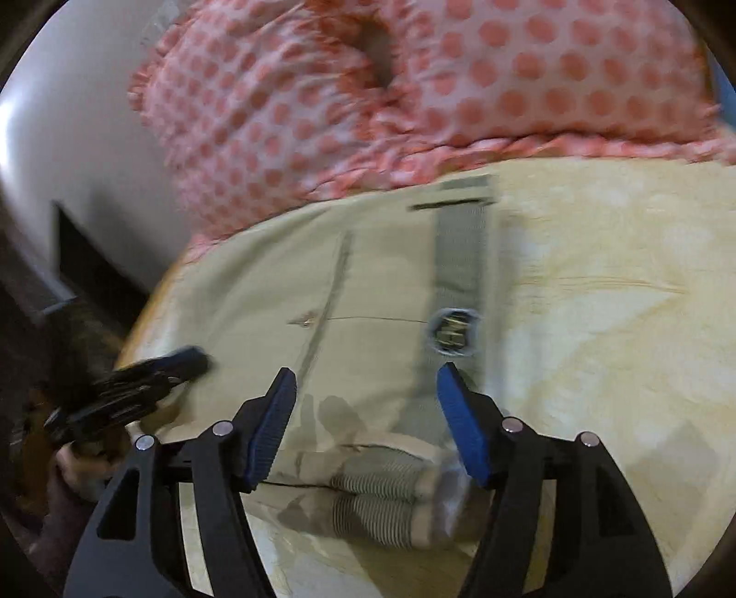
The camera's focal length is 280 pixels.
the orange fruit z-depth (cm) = orange fruit not visible
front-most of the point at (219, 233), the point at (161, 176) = point at (219, 233)
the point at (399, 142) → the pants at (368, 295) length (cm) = 22.3
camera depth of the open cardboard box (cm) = no open cardboard box in view
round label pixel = (453, 331)
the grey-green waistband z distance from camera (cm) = 13.6
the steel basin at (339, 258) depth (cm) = steel basin not visible
